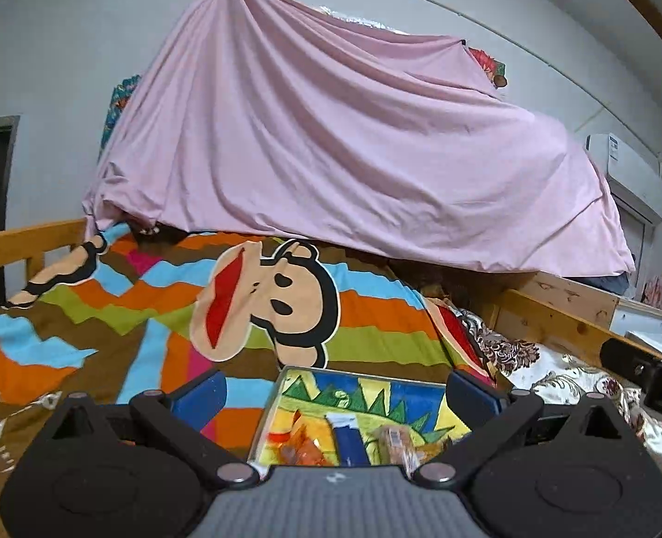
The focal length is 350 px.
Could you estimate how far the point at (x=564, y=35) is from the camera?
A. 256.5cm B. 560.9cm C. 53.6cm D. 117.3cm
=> D. 117.3cm
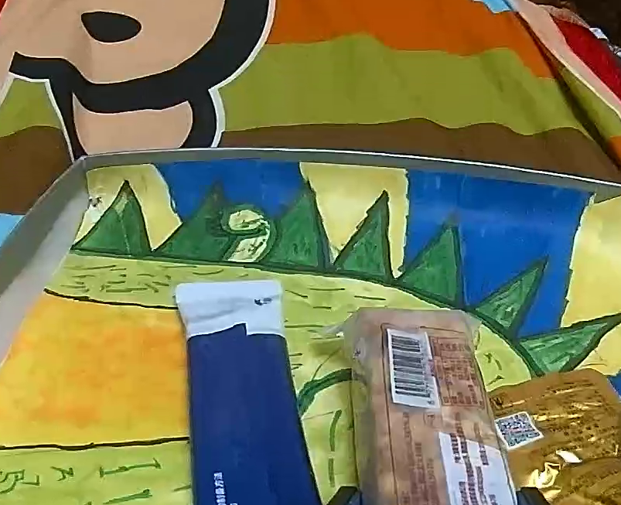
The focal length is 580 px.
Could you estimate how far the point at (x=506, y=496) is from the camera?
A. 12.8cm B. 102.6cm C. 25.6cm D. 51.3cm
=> A. 12.8cm
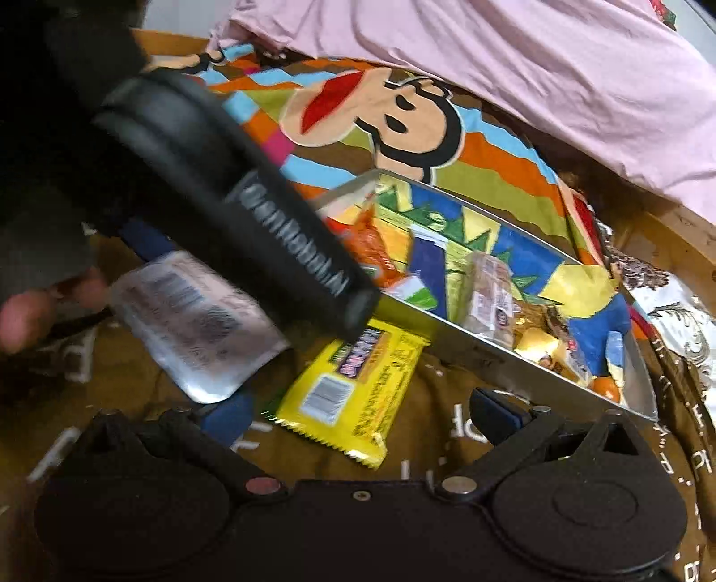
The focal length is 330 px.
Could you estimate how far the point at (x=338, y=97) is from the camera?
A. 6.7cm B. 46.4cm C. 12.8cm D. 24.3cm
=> B. 46.4cm
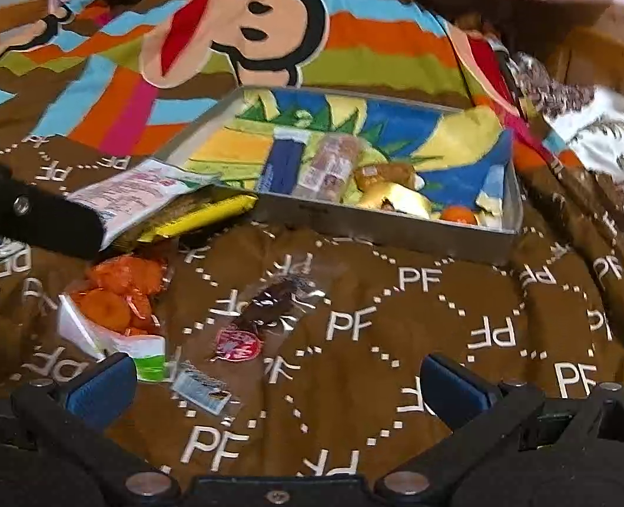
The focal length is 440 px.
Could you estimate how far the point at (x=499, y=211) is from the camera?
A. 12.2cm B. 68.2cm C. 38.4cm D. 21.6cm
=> C. 38.4cm
